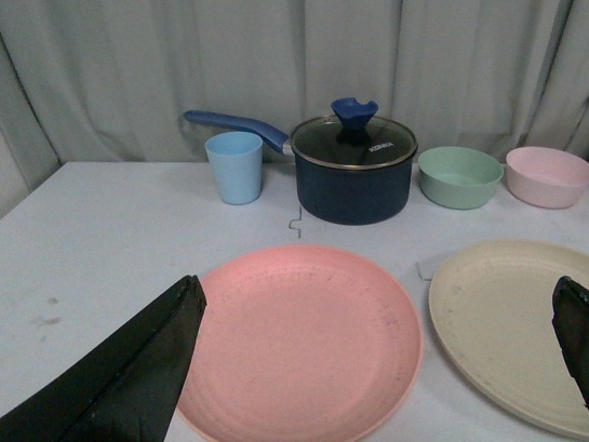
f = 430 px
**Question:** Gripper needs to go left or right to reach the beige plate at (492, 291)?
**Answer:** Right.

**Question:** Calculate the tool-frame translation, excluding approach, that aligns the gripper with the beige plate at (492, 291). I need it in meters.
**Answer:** Right by 0.161 m, down by 0.246 m.

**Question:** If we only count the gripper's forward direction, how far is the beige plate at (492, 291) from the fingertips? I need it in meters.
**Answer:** 0.256 m.

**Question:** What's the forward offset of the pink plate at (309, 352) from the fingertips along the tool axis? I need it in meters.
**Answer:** 0.189 m.

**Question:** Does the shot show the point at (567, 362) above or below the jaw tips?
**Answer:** Below.

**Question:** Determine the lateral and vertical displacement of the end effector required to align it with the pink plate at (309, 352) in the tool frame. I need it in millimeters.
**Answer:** Left by 27 mm, down by 257 mm.

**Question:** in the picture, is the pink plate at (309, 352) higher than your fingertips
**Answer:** No.

